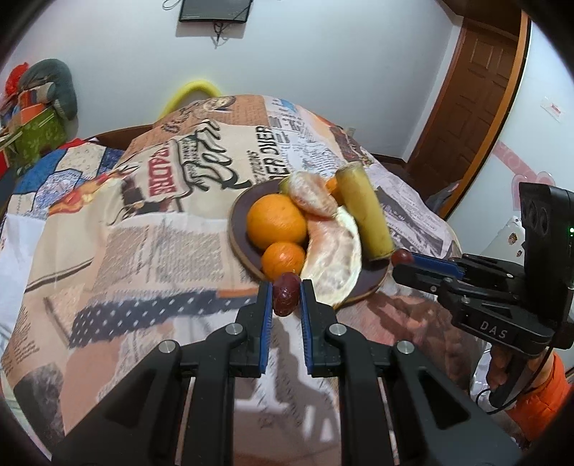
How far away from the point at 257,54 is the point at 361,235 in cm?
140.7

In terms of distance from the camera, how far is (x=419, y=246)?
29.7 cm

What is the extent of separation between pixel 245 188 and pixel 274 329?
202mm

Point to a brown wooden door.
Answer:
[466,107]

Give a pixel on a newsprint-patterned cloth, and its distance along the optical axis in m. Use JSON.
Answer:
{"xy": [143, 233], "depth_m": 0.193}

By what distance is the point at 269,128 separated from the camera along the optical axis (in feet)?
1.627

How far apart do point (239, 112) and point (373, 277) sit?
50.6 cm

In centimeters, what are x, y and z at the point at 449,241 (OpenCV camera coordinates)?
(32.7, 2.1, 35.9)

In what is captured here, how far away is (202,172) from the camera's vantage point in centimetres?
31.2

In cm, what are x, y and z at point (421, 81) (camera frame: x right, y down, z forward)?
(128.0, -143.6, 145.2)

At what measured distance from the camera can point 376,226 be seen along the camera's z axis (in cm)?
21.8

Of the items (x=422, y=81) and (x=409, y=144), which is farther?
(x=409, y=144)

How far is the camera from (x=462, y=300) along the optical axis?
0.101m

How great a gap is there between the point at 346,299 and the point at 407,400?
0.482 ft

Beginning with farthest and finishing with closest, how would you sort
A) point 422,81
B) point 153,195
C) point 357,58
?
point 422,81 > point 357,58 > point 153,195

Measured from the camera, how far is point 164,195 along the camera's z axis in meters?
0.240

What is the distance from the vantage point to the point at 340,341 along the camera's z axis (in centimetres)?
7.1

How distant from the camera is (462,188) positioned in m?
1.045

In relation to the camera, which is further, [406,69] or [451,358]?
[406,69]
